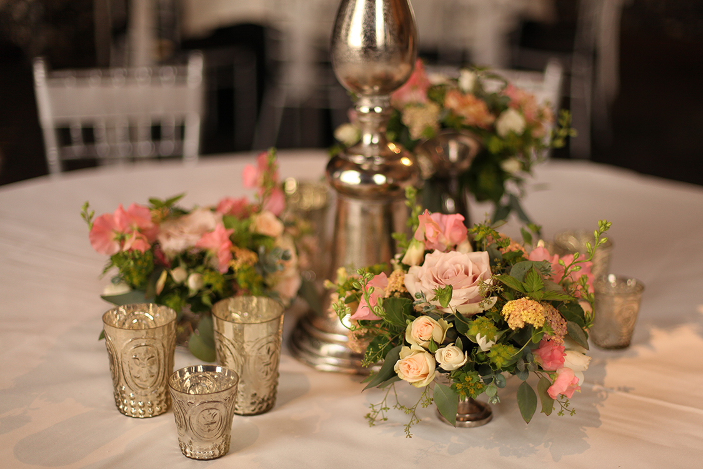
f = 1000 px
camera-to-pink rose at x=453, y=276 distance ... 86.3 centimetres
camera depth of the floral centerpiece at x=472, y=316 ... 87.5 centimetres
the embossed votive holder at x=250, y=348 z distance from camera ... 91.0 centimetres
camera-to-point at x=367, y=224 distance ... 105.5 centimetres
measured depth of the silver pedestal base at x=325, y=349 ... 104.6 centimetres
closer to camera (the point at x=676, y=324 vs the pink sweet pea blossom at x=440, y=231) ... the pink sweet pea blossom at x=440, y=231
